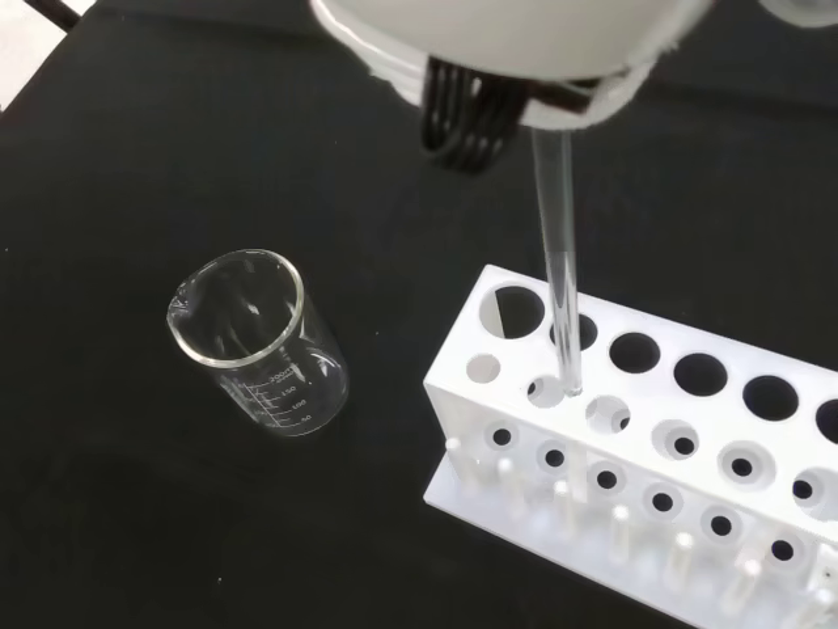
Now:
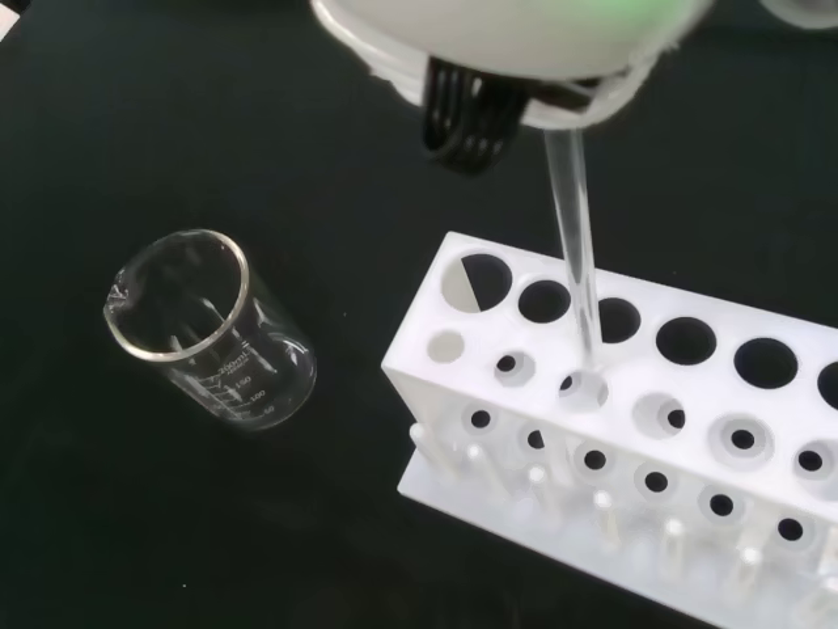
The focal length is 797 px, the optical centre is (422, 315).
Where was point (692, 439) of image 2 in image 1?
[702, 462]
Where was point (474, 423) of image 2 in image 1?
[496, 441]
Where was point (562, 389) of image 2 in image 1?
[587, 412]
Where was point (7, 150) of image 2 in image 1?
[57, 162]
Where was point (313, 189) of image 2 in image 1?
[350, 216]
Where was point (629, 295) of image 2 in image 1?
[650, 331]
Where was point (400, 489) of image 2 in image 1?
[425, 498]
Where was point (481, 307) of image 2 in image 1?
[509, 335]
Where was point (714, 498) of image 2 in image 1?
[714, 519]
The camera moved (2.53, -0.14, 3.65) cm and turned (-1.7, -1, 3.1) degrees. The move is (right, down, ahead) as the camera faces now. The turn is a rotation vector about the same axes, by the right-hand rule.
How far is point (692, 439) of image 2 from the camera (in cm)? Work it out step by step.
Match in image 1: (702, 462)
Lens distortion: small
Corrected for the turn = (702, 462) rotated by (1.7, 1, -3.1) degrees = (723, 423)
Parallax in x = 723 - 692 = 31 px
Pixels from centre = 723 - 422 = 301 px
Depth = (focal length · move right - pixels from centre · move ahead) / parallax = (797 · 2.53 - 301 · 3.65) / 31 = (2016.41 - 1098.65) / 31 = 917.76 / 31 = 29.6 cm
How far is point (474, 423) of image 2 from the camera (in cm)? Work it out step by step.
Match in image 1: (496, 441)
Lens distortion: small
Corrected for the turn = (496, 441) rotated by (1.7, 1, -3.1) degrees = (516, 413)
Parallax in x = 516 - 474 = 42 px
Pixels from centre = 516 - 422 = 94 px
Depth = (focal length · move right - pixels from centre · move ahead) / parallax = (797 · 2.53 - 94 · 3.65) / 42 = (2016.41 - 343.1) / 42 = 1673.31 / 42 = 39.8 cm
